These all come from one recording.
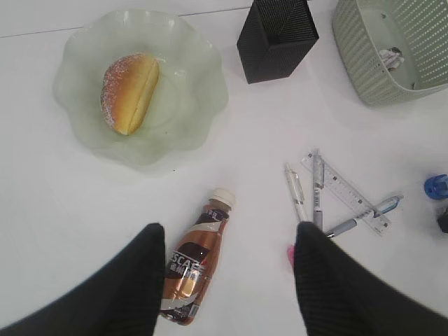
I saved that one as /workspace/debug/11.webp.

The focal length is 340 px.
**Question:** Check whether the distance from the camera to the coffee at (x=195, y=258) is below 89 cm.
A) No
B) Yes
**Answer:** B

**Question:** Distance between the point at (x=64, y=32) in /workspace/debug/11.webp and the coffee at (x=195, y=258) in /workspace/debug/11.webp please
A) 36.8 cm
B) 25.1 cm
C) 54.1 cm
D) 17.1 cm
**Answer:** A

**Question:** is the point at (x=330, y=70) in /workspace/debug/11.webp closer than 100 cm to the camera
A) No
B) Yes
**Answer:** B

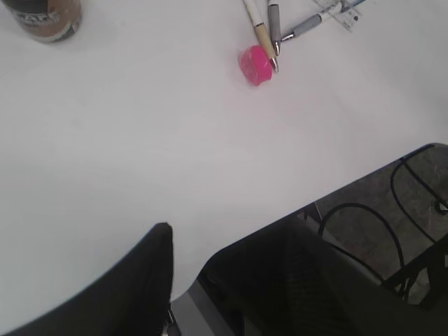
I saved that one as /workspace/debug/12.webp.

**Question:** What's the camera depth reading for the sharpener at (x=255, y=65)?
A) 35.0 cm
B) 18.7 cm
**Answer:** A

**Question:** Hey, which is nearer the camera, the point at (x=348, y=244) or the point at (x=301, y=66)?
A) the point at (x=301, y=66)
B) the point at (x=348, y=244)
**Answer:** A

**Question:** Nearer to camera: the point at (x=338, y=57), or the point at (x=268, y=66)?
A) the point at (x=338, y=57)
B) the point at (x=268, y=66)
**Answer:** B

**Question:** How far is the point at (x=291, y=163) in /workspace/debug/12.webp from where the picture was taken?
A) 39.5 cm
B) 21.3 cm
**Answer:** A

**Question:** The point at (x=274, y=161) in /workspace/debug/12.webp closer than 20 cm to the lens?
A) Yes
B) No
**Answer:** B

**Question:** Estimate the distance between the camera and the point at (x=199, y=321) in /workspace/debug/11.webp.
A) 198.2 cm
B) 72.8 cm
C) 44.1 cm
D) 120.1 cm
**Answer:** C

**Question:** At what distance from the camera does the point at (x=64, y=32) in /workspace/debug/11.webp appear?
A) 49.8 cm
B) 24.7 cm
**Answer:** A

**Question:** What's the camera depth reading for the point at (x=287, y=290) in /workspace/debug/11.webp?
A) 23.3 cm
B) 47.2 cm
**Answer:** B

